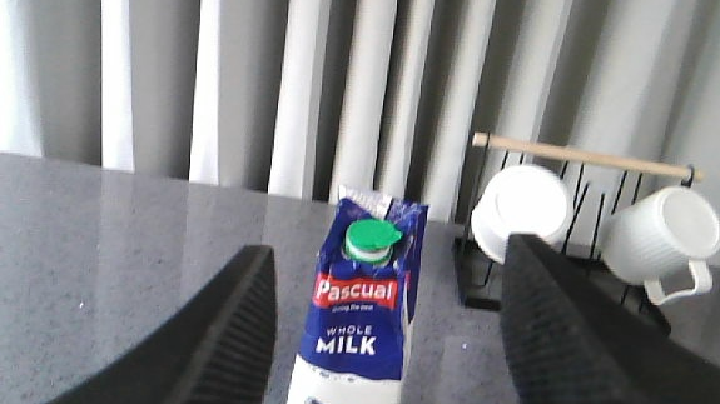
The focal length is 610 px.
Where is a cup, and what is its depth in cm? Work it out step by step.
Position in the image: (669, 233)
Edges: (618, 276), (719, 221)
Size in the image = √((719 - 618)² + (276 - 221)²) = 115 px
Physical size ≈ 11.8 cm
Distance = focal length × physical size / size in the image = 610 × 11.8 / 115 = 62.6 cm
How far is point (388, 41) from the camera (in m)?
0.755
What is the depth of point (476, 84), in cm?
77.3
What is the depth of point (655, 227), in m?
0.599
